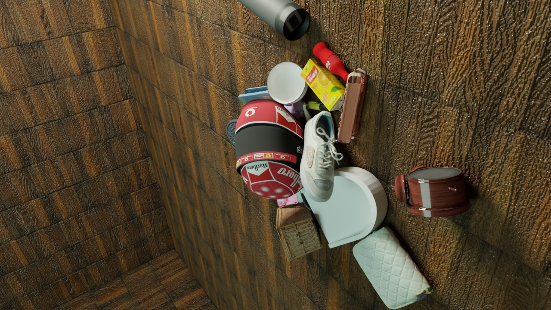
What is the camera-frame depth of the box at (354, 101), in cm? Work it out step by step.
Edges: (359, 68), (345, 143)
Physical size across the view ≈ 18.1 cm
Apparent size = √((359 − 345)² + (143 − 68)²) = 76 px
Focal length ≈ 390 px
Depth = focal length × physical size / apparent size = 390 × 18.1 / 76 = 92.9 cm
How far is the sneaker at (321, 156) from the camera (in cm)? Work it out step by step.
Edges: (327, 111), (316, 201)
Physical size across the view ≈ 23.3 cm
Apparent size = √((327 − 316)² + (201 − 111)²) = 91 px
Depth = focal length × physical size / apparent size = 390 × 23.3 / 91 = 99.9 cm
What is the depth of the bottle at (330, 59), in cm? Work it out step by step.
Edges: (315, 45), (347, 77)
Physical size across the view ≈ 10.9 cm
Apparent size = √((347 − 315)² + (77 − 45)²) = 45 px
Depth = focal length × physical size / apparent size = 390 × 10.9 / 45 = 94.5 cm
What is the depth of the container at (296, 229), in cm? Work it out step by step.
Edges: (288, 206), (306, 254)
Physical size across the view ≈ 16.2 cm
Apparent size = √((306 − 288)² + (254 − 206)²) = 51 px
Depth = focal length × physical size / apparent size = 390 × 16.2 / 51 = 123.9 cm
